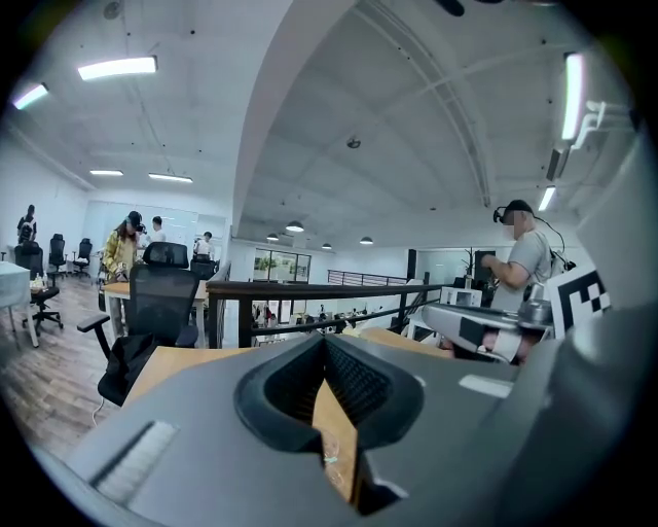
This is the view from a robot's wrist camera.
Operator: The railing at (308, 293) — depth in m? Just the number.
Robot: 0.84
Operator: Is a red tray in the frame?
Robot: no
